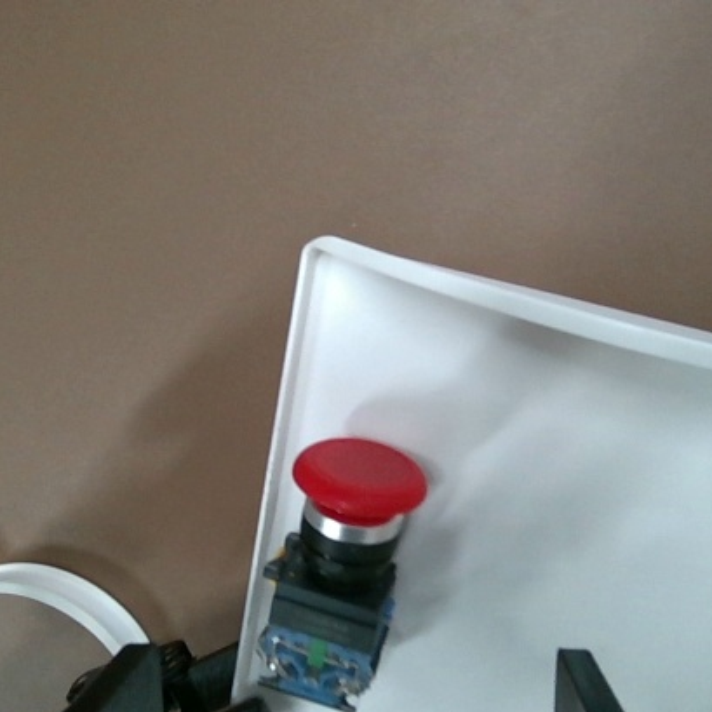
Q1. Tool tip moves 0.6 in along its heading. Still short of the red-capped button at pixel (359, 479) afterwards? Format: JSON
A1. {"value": true}

